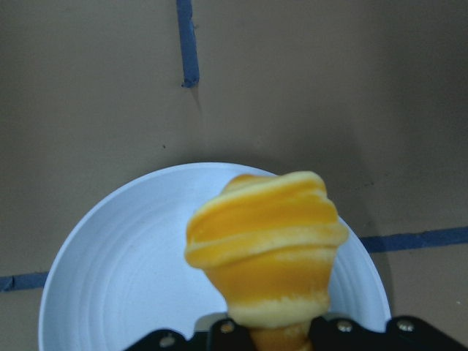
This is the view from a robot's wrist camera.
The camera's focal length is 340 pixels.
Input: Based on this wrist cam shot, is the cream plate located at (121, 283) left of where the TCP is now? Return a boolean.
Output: True
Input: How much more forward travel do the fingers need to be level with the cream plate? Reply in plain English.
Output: The cream plate: 5.6 centimeters.
